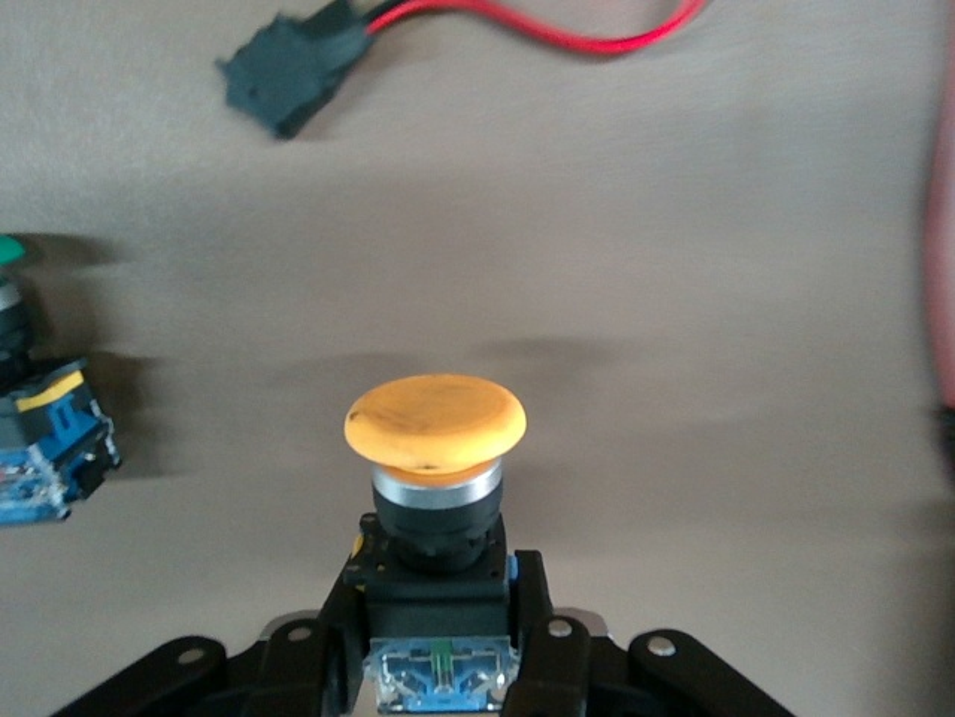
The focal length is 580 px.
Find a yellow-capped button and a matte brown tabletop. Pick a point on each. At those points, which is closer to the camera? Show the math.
Yellow-capped button: pixel (434, 420), depth ≈ 12.4 cm
Matte brown tabletop: pixel (673, 271), depth ≈ 16.9 cm
Compare the depths: 12.4 < 16.9
Closer: yellow-capped button
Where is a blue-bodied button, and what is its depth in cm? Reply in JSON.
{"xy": [47, 448], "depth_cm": 16.0}
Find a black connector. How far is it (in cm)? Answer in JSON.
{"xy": [291, 76], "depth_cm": 14.0}
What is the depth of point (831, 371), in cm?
18.0
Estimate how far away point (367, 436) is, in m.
0.121
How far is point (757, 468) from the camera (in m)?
0.192
